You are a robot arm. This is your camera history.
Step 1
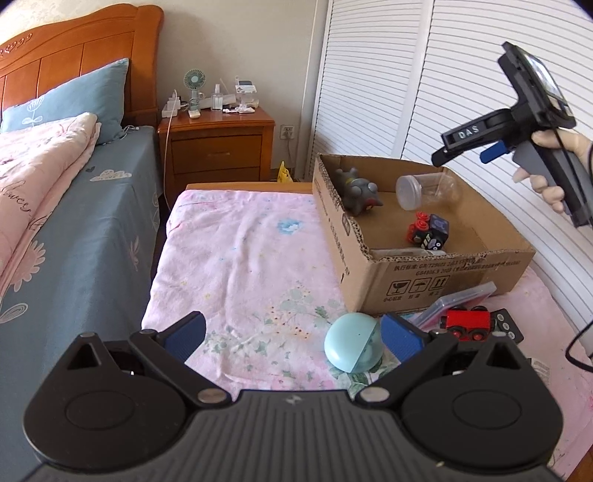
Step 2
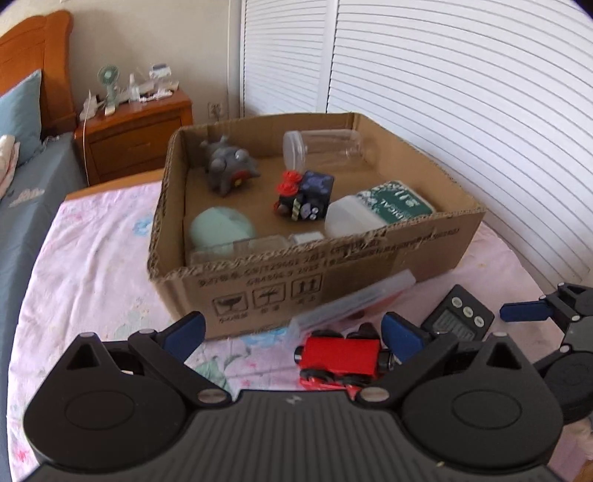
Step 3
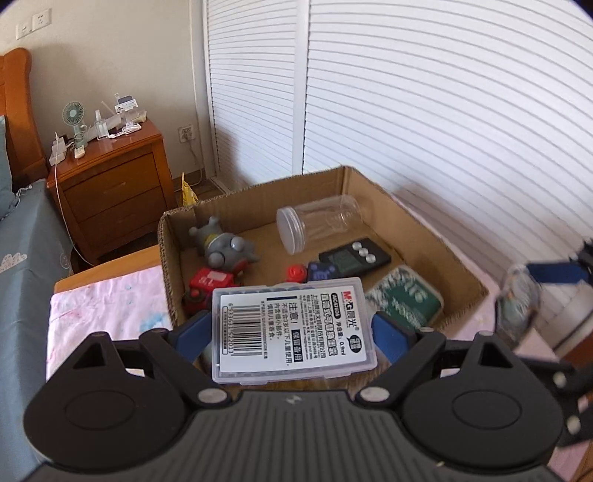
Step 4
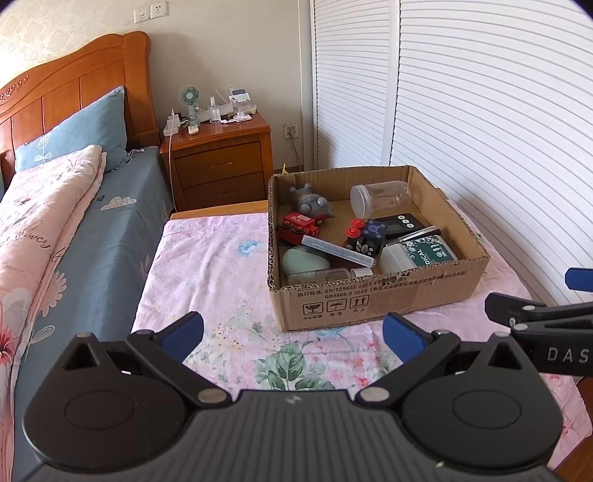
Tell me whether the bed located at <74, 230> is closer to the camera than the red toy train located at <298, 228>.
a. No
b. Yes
a.
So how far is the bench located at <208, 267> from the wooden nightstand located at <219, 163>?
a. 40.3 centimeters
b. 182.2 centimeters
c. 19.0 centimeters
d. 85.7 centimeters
d.
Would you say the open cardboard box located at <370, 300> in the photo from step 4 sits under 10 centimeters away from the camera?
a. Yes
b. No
b.
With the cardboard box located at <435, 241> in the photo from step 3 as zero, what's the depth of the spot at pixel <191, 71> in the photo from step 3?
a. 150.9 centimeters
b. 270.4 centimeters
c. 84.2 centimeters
c.
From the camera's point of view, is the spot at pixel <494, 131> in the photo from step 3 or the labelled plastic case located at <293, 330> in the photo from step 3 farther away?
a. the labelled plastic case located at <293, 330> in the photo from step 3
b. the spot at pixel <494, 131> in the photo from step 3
b.
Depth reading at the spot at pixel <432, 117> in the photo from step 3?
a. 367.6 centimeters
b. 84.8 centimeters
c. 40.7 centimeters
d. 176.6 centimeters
c.
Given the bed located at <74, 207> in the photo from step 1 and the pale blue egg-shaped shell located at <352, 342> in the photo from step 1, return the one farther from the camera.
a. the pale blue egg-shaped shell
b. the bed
b.
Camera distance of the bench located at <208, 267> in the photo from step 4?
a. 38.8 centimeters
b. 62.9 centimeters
a.
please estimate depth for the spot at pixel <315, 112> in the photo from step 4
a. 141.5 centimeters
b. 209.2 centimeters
a.
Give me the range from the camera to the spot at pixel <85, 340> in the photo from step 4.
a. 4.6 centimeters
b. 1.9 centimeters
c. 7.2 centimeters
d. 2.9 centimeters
c.
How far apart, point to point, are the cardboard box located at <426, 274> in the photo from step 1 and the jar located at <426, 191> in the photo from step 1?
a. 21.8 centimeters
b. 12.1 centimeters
a.
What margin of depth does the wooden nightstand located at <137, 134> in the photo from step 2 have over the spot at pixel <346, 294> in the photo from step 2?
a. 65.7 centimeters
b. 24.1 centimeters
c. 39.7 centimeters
a.
